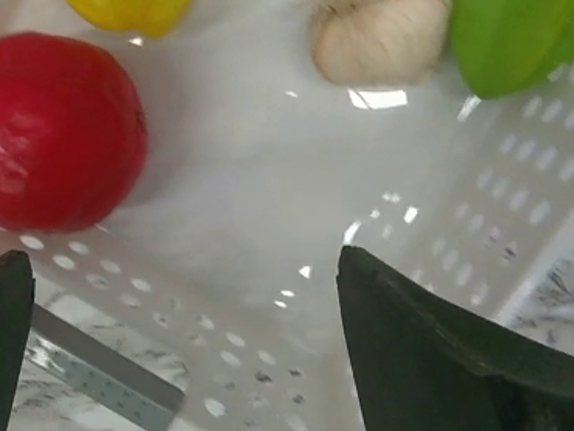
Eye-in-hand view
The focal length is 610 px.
Ranking the spot at (22, 44) and the spot at (89, 35) by depth, the farther comes out as the spot at (89, 35).
Given the spot at (403, 223) and the spot at (557, 198), the farther one from the lens is the spot at (403, 223).
Measured from the camera, the spot at (108, 187) is 205 millimetres away.
From the look of it, the spot at (573, 271) is 264 millimetres from the camera.
Seen from the camera, the spot at (380, 403) lies at a depth of 118 millimetres.
